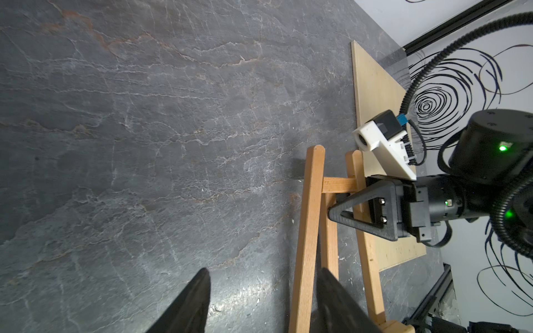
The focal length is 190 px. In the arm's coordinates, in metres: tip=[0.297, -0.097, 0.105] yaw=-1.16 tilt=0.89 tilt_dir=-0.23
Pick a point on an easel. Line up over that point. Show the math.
Easel: at (321, 188)
Spot straight below the gripper: (201, 245)
Error right in the picture: about 0.126 m
Error up in the picture: about 0.054 m
Picture right, in the arm's axes = (cos(yaw), sin(yaw)) = (cos(-1.16), sin(-1.16)) = (0.399, -0.917)
Picture up, in the arm's axes = (-sin(yaw), cos(yaw)) = (0.917, 0.399)
Move = error right * picture right + error up * picture up = 0.126 * (0.399, -0.917) + 0.054 * (0.917, 0.399) = (0.100, -0.094) m
Goal = tip + move = (0.297, -0.097) + (0.100, -0.094) = (0.397, -0.191) m
Distance to move = sqrt(0.100^2 + (-0.094)^2) = 0.137 m
Already lined up (within 0.02 m)? 0.137 >= 0.02, so no
